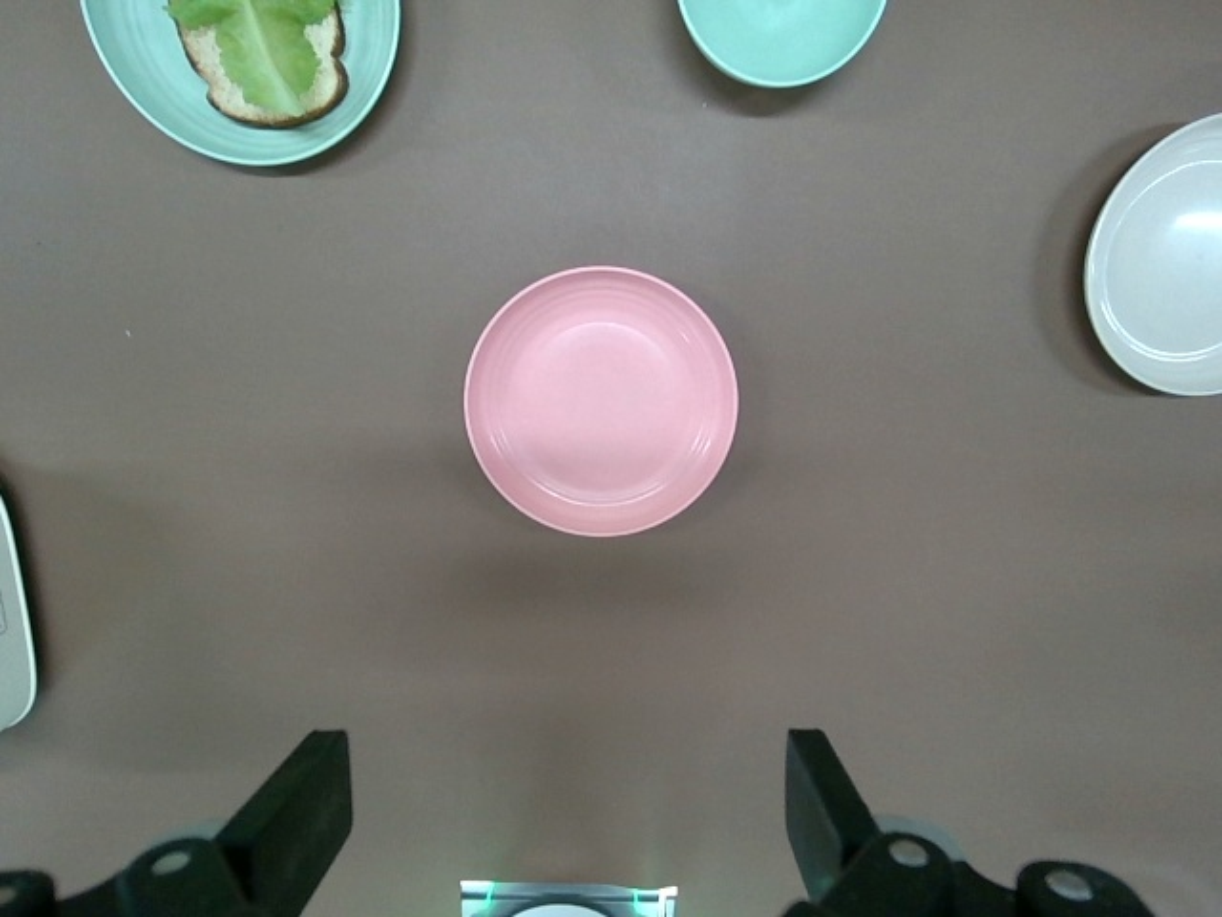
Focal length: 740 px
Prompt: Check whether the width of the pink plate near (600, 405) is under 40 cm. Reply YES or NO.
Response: YES.

